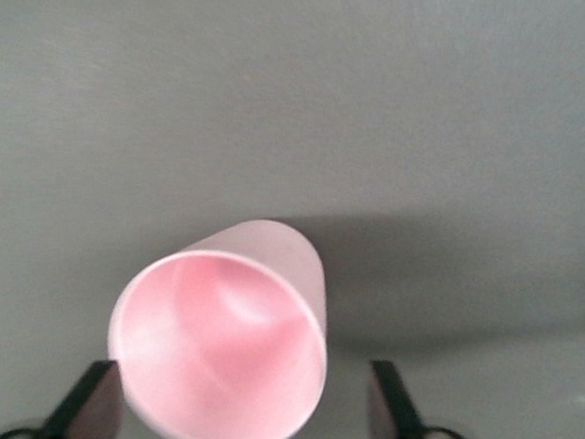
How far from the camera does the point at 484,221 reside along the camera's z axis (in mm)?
234

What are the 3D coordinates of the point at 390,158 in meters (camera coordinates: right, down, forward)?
(0.043, -0.027, 0.235)

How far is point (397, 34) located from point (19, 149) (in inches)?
7.59

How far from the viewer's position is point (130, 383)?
0.588 ft

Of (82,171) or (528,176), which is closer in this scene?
(528,176)

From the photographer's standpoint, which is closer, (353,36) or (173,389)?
(173,389)

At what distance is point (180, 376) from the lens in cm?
19.8

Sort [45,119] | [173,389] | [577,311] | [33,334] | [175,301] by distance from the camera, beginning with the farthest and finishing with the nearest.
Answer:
[33,334] → [45,119] → [577,311] → [175,301] → [173,389]

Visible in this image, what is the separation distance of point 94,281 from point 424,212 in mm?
168

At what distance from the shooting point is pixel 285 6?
0.749ft

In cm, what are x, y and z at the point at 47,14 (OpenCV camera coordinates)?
(-11.9, -9.9, 24.5)

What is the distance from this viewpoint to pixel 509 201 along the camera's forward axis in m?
0.231

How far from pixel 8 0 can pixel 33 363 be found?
0.191m

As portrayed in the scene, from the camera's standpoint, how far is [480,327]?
0.244m

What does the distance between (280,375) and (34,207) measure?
6.18 inches

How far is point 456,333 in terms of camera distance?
0.246m

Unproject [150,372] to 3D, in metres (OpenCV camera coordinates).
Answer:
(-0.051, 0.055, 0.189)

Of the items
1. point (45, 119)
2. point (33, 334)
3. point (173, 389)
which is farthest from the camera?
point (33, 334)

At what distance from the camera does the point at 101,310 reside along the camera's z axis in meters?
0.272

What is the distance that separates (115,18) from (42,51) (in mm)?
42

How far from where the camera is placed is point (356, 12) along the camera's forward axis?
0.737 ft

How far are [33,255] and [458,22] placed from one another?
9.27 inches

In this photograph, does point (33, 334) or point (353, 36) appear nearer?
point (353, 36)
